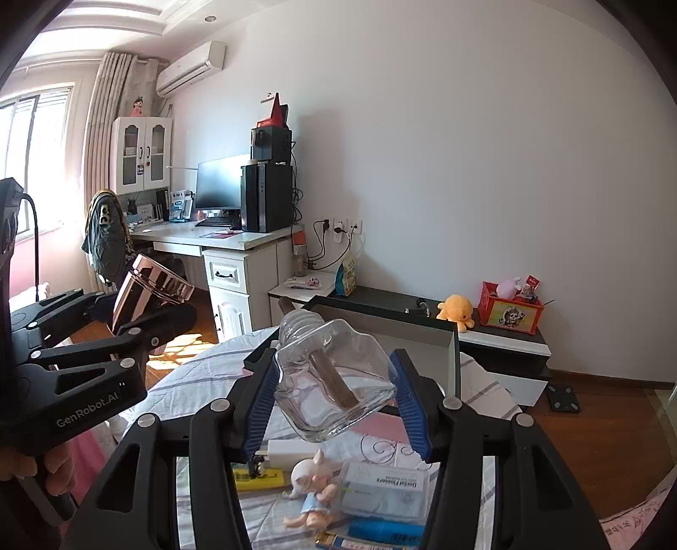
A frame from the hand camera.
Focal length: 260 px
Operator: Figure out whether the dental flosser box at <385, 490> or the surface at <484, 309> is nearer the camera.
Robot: dental flosser box at <385, 490>
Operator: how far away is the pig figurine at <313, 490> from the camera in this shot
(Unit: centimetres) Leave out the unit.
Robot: 18.8
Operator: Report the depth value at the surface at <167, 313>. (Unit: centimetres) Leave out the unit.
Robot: 12.7
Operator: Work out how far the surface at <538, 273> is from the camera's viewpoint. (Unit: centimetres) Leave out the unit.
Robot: 114.5
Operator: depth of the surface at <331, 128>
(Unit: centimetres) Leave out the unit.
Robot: 133.2
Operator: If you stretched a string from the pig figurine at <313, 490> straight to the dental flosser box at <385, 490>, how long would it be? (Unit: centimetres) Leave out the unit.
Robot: 6.7
